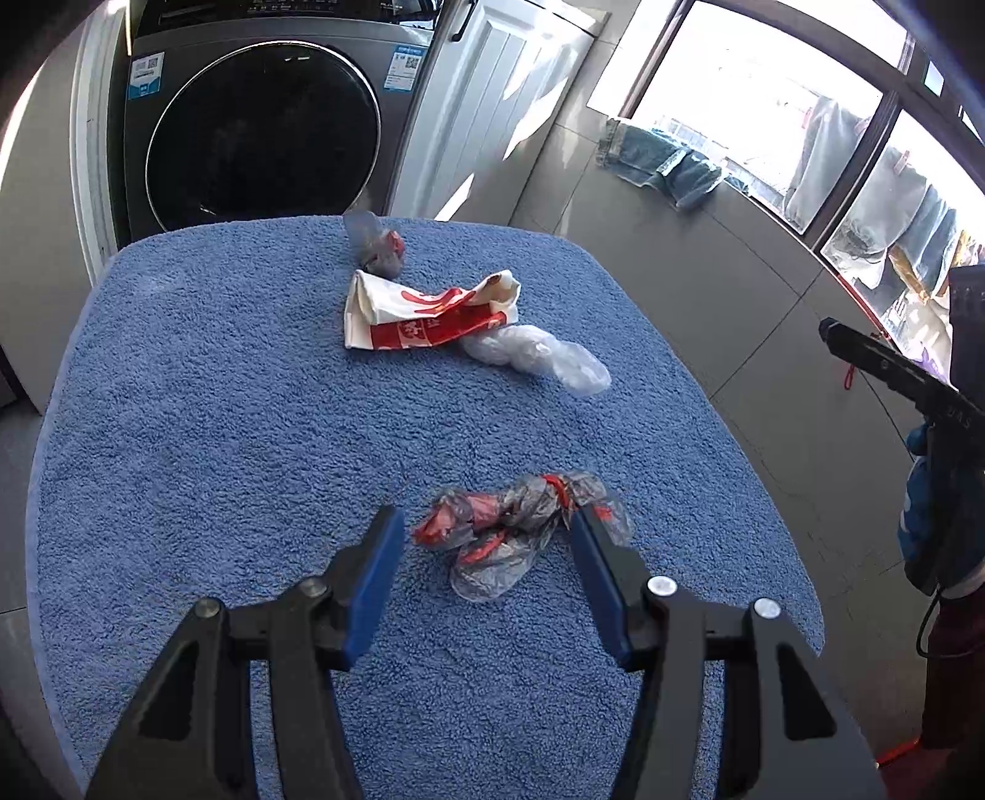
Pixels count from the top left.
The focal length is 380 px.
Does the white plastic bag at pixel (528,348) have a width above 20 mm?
yep
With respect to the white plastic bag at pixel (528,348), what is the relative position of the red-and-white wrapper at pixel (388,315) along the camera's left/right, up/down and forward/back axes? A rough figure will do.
90 mm to the left, 15 mm up, 39 mm back
